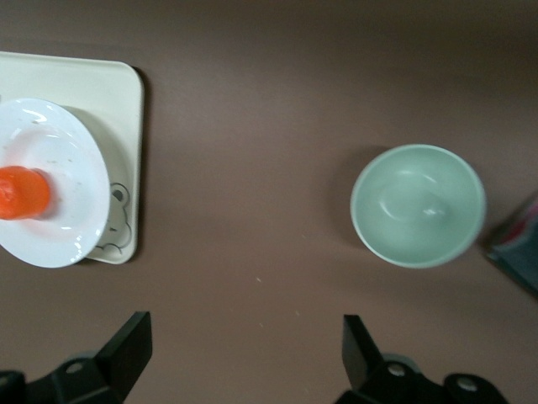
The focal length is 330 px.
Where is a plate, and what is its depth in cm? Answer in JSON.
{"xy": [67, 210], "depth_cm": 46.7}
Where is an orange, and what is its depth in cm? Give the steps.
Position in the image: (21, 192)
Endpoints: (26, 167), (26, 218)
Size in the image = 218 - 167 = 51 px
Physical size ~ 6.9 cm
Distance = focal length * physical size / size in the image = 330 * 6.9 / 51 = 44.6 cm
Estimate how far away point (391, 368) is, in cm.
10.5
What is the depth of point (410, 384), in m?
0.099
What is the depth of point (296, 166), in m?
0.388
